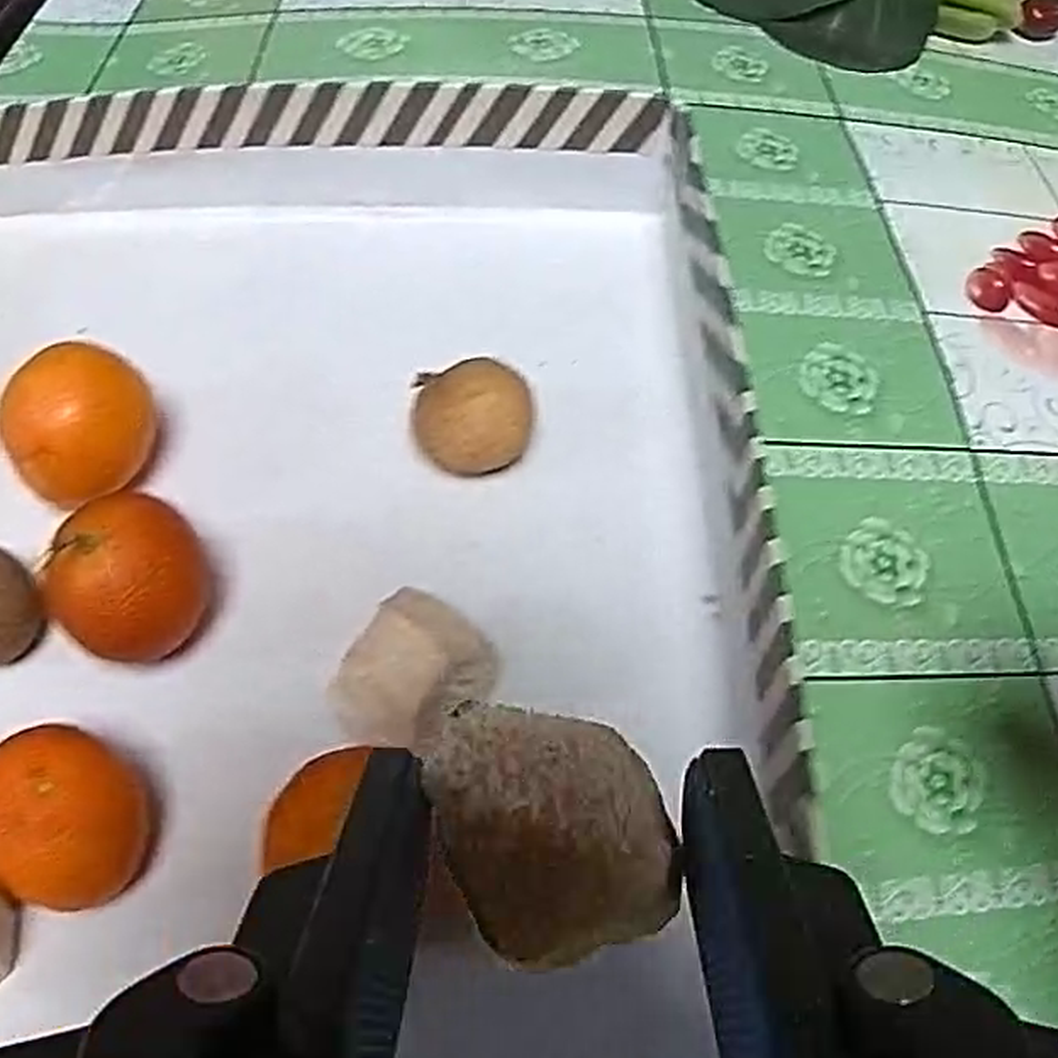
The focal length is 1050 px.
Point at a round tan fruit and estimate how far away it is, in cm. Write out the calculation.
Position in the image: (473, 412)
Edges: (409, 417), (536, 417)
Size in the image = 536 - 409 = 127 px
Actual size ~ 2.5 cm
Distance from the camera = focal length * actual size / size in the image = 1050 * 2.5 / 127 = 20.7 cm
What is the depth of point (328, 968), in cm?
8.0
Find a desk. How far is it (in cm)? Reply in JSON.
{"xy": [945, 451], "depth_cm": 23.5}
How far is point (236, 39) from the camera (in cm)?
33.0
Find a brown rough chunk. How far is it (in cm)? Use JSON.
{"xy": [550, 836], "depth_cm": 10.8}
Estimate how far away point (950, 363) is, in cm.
25.2
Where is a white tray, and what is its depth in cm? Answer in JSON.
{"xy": [283, 248], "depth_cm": 25.9}
